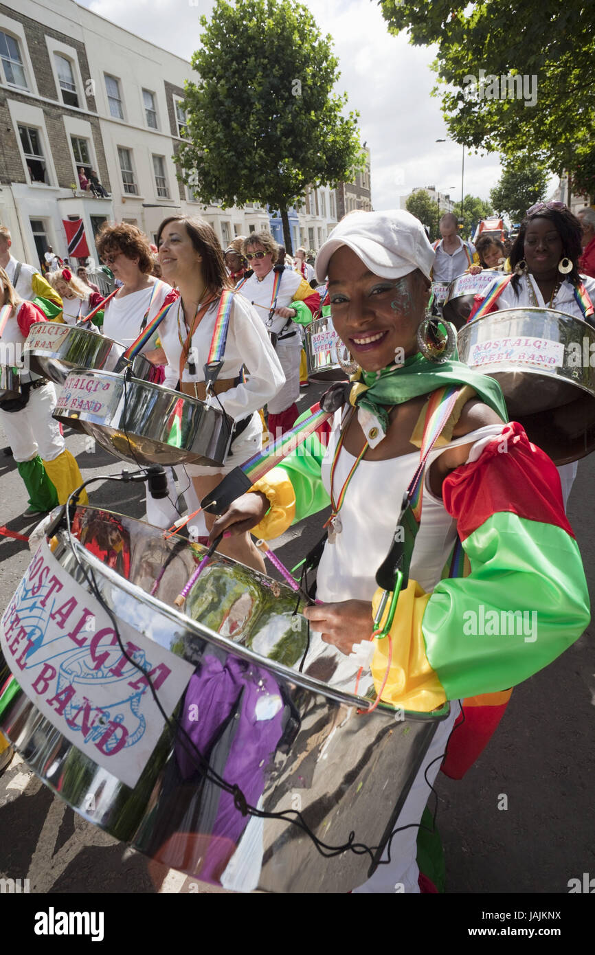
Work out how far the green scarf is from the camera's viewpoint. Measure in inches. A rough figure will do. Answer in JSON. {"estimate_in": 46}
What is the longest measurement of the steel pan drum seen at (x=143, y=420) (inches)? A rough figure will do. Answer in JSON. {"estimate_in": 20}
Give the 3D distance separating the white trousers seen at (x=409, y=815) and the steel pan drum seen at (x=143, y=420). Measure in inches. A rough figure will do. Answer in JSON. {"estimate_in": 47}
